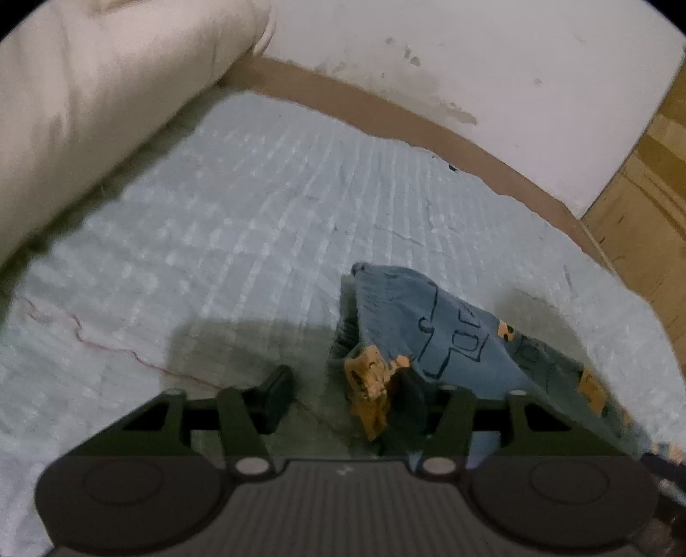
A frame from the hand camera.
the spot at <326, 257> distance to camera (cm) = 24.3
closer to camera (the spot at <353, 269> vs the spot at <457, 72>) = spot at <353, 269>
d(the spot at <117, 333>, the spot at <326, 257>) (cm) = 15.7
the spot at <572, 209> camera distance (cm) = 123.6
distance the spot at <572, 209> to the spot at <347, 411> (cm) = 160.5
